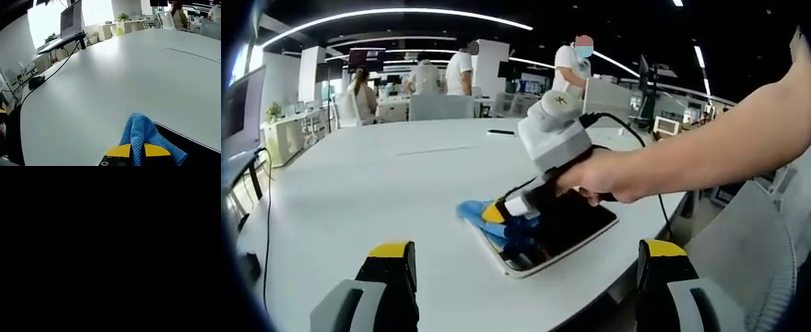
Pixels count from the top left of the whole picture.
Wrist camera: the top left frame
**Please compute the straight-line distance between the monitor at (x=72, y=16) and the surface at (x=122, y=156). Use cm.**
86.4 cm

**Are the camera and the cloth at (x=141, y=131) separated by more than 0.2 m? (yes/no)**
no

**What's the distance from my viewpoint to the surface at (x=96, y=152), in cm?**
12.8 cm

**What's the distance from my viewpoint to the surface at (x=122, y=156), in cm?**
7.5 cm

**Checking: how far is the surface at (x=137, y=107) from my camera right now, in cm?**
17.8 cm

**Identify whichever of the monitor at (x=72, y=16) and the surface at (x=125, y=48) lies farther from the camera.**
the monitor at (x=72, y=16)

